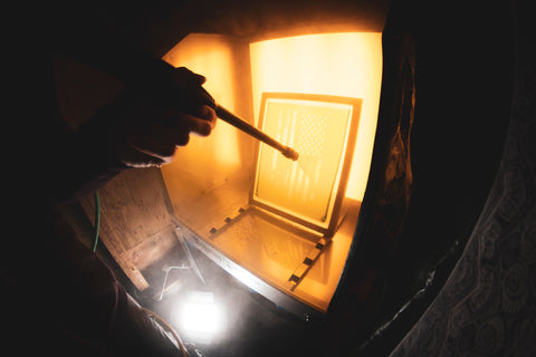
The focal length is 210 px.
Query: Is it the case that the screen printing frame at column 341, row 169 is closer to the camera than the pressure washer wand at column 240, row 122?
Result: no
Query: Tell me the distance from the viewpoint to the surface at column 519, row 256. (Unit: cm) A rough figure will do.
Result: around 40 centimeters
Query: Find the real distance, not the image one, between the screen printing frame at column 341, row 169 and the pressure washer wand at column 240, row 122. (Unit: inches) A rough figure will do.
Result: around 20 inches
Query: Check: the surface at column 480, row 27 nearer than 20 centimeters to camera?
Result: no
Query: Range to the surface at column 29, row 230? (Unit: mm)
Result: around 595 millimeters
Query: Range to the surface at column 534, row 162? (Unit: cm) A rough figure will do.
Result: around 38 centimeters
